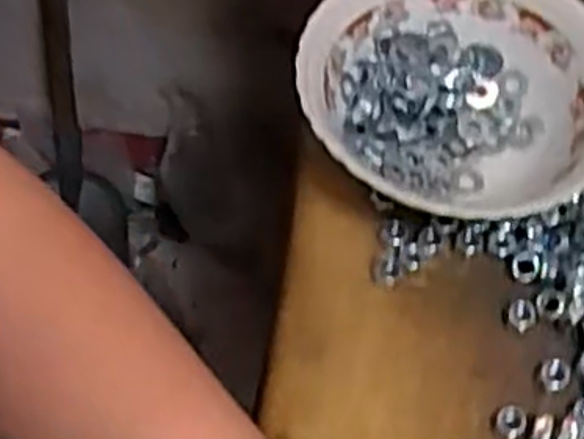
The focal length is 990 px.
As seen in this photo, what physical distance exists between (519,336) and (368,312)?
67mm

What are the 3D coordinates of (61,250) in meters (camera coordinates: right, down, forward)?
(-0.080, 0.011, 0.344)

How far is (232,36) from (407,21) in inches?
21.89

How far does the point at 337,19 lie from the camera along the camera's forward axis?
47.3 cm

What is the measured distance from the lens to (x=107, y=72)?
1130 mm

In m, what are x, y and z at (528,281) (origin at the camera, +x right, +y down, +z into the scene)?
(0.107, 0.028, 0.446)

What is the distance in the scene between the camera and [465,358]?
427 millimetres

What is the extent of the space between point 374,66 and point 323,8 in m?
0.038

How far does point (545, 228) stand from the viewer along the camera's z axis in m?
0.456

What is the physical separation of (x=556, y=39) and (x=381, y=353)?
0.181 metres

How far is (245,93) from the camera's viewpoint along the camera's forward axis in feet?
3.534

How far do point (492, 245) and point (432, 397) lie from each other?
0.272 feet

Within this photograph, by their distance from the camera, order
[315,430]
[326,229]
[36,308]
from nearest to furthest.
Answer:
[36,308] < [315,430] < [326,229]

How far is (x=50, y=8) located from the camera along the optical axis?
3.417 feet

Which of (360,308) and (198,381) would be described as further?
(360,308)

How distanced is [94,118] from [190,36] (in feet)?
0.737

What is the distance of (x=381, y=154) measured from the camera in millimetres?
461

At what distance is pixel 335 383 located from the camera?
1.370 ft

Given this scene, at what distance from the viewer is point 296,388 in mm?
417

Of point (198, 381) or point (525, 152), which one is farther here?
point (525, 152)

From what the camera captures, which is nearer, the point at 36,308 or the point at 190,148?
the point at 36,308

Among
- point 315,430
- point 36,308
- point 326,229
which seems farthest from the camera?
point 326,229

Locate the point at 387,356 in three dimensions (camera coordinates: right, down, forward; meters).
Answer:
(0.041, 0.060, 0.426)
